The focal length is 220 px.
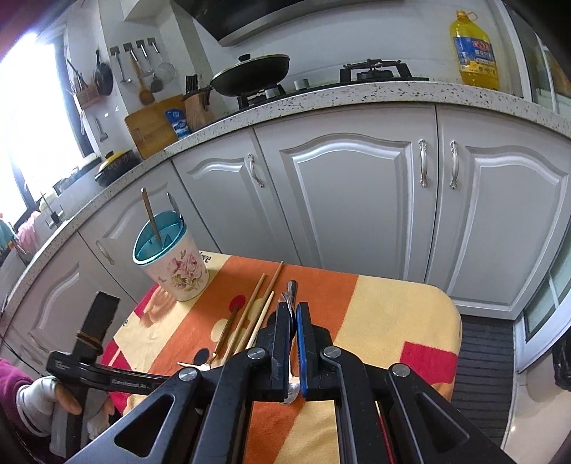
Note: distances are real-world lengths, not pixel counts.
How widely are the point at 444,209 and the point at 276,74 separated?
0.699m

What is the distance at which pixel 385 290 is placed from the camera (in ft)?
0.924

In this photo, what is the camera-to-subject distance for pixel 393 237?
0.545 m

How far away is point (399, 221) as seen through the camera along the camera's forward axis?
1.654 feet

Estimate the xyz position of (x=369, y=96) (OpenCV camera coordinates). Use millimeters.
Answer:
(155, -296, 318)

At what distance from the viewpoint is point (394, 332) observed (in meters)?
0.232

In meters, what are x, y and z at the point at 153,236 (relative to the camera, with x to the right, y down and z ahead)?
(-0.272, -0.034, 0.388)

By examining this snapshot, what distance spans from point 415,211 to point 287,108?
1.256 feet

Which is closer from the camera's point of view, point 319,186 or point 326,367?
point 326,367

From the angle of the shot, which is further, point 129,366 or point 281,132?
point 281,132

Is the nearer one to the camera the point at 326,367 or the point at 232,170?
the point at 326,367

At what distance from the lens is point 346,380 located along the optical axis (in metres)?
0.064

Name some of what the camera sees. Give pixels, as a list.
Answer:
- metal spoon [290,387]

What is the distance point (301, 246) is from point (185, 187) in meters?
0.548

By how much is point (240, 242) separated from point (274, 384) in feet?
2.884

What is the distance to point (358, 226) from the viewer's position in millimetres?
581

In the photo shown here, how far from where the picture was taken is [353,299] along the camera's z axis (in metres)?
0.288

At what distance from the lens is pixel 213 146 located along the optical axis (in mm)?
608
